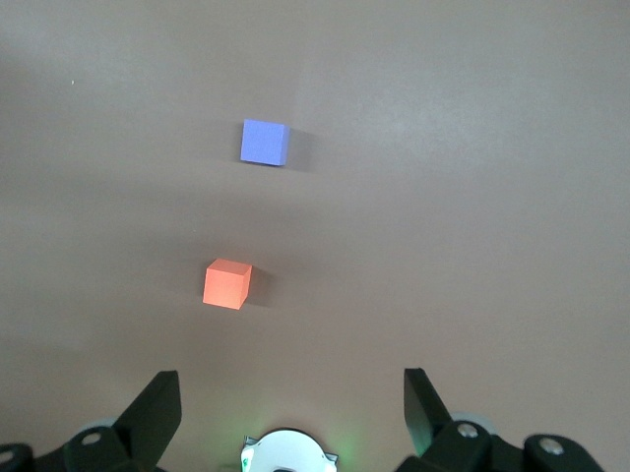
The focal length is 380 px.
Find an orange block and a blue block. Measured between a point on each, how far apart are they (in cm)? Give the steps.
Orange block: pixel (226, 289), depth ≈ 61.3 cm
Blue block: pixel (266, 140), depth ≈ 56.3 cm
Offset across the image ≈ 23.9 cm
Depth offset = 61.3 - 56.3 = 5.0 cm
Straight-line distance = sqrt(offset across the image^2 + depth offset^2) = sqrt(23.9^2 + 5.0^2) = 24.4 cm
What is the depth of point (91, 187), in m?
0.662
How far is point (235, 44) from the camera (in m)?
0.592
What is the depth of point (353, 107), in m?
0.598
